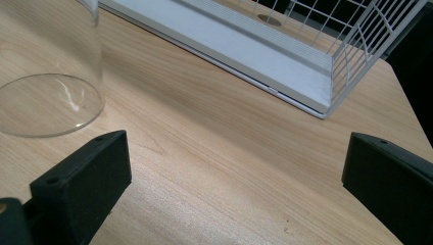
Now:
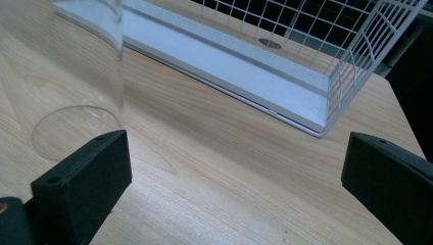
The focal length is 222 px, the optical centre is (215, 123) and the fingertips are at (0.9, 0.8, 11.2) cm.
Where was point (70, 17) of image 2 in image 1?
out of view
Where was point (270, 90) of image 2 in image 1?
[270, 66]
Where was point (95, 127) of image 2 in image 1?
[70, 98]
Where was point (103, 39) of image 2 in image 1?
out of view
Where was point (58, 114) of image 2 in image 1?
[24, 82]
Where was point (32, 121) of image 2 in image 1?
out of view
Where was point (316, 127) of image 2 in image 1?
[319, 107]
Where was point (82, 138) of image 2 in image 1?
[53, 111]
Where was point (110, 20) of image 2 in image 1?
out of view
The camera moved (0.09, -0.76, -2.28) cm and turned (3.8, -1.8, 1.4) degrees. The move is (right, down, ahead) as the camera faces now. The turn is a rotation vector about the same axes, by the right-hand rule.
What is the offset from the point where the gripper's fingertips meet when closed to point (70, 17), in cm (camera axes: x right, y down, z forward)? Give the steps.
In image 1: out of view, so can't triangulate
Estimated depth: about 9.9 cm
Right of the camera = (x - centre x) * depth / focal length = (70 - 215) * 9.9 / 222 = -6.5 cm
Down from the camera = (y - centre y) * depth / focal length = (17 - 123) * 9.9 / 222 = -4.7 cm
From the fingertips = (right, down, depth) - fingertips = (-6.5, -4.7, 9.9) - (0.9, 0.8, 11.2) = (-7.4, -5.5, -1.3) cm
Between the fingers? no
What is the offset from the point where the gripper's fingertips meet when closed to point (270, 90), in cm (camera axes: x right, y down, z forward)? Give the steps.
In image 1: (270, 66)
Lens distortion: small
With the camera's turn undone = (270, 66) rotated by (-3.8, 1.8, -1.4) degrees = (275, 80)
Parallax in y = 80 - 90 = -10 px
Pixels from centre = 80 - 123 = -43 px
Depth = (focal length * move down - pixels from centre * move ahead) / parallax = (222 * (-0.76) - (-43) * (-2.28)) / (-10) = (-168.72 - 98.04) / (-10) = -266.76 / (-10) = 26.7 cm
Right of the camera = (x - centre x) * depth / focal length = (270 - 215) * 26.7 / 222 = 6.6 cm
Down from the camera = (y - centre y) * depth / focal length = (90 - 123) * 26.7 / 222 = -4.0 cm
From the fingertips = (right, down, depth) - fingertips = (6.6, -4.0, 26.7) - (0.9, 0.8, 11.2) = (5.7, -4.8, 15.5) cm
Between the fingers? no
